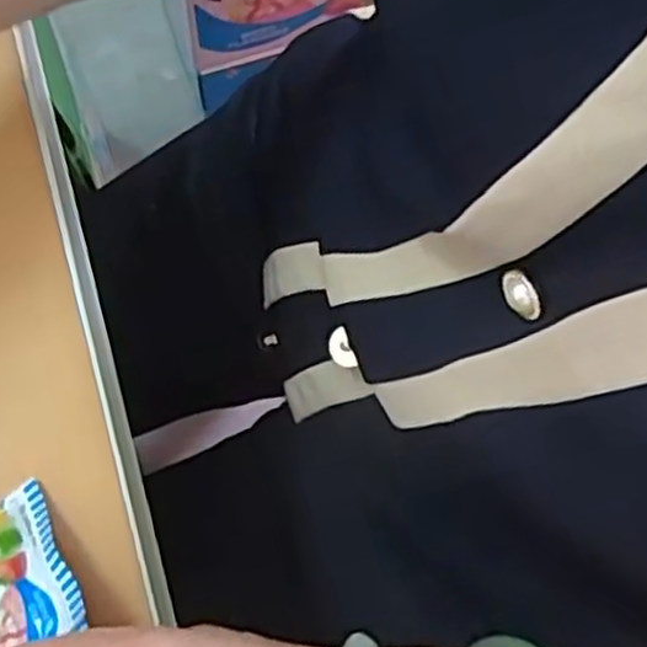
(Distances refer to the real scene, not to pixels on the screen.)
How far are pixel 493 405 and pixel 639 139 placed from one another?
0.366ft

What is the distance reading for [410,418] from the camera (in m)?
0.340

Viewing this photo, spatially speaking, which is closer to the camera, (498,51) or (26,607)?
(498,51)

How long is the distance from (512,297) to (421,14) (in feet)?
0.319

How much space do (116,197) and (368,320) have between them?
27.5 cm

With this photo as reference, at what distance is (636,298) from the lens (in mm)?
238

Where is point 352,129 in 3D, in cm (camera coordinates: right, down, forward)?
(1.2, -8.6, 36.4)

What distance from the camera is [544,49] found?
9.11 inches

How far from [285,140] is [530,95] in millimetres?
248

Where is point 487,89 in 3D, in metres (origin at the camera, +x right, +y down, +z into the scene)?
(0.048, -0.070, 0.248)

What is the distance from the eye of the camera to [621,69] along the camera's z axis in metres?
0.219

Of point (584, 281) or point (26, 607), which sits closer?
point (584, 281)

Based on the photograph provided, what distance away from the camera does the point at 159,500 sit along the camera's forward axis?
580mm

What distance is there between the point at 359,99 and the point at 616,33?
0.486 ft

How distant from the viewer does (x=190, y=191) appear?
53.8cm

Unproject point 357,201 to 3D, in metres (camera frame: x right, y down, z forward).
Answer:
(0.014, -0.054, 0.362)

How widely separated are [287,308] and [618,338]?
0.727 ft

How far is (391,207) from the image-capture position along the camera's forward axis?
32.8 cm

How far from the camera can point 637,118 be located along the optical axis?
0.220 meters

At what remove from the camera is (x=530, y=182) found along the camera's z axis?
0.246 meters
